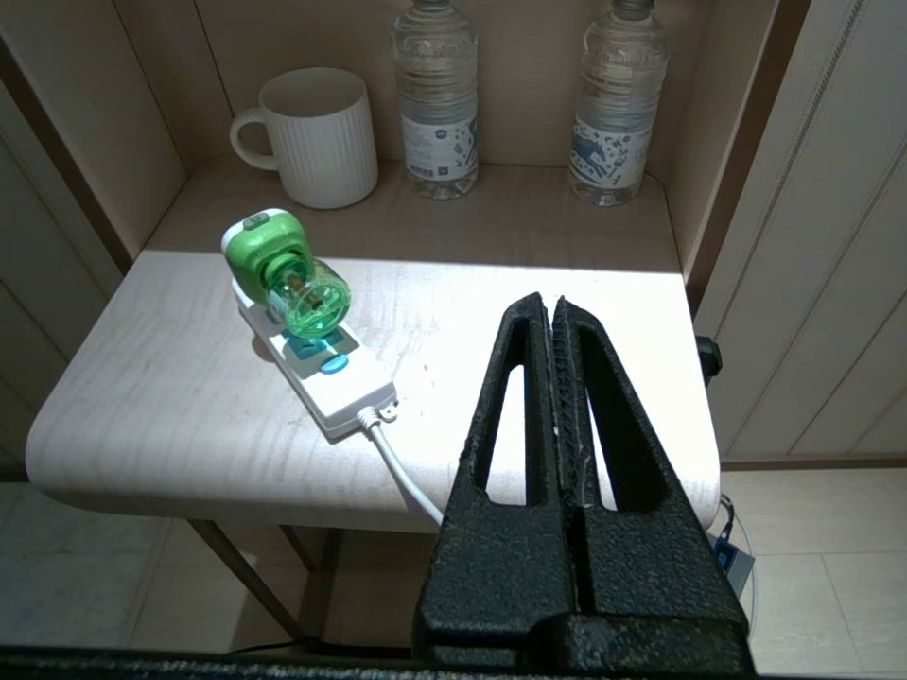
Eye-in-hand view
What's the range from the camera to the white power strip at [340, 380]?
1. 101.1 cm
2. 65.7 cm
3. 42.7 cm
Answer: 3.
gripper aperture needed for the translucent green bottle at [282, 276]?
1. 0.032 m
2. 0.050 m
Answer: 2.
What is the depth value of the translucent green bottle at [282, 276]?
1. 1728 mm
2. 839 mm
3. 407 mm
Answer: 3.
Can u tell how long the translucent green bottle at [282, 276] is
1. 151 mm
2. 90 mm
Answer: 2.
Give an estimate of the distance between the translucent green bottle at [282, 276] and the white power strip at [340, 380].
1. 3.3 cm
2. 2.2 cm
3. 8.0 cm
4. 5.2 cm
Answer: 3.
